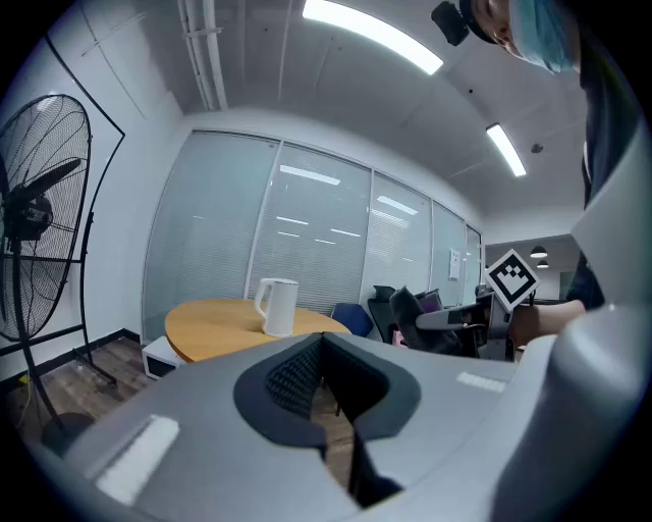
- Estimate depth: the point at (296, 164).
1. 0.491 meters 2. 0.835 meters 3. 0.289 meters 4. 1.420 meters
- 4
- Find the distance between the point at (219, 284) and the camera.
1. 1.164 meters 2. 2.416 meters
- 1
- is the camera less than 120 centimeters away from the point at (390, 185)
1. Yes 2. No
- 2
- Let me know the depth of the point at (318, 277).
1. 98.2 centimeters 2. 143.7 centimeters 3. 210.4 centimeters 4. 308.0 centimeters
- 2
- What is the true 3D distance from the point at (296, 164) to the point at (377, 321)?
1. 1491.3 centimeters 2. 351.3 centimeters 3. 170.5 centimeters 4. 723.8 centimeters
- 3
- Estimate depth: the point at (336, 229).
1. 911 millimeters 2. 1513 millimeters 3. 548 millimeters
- 2
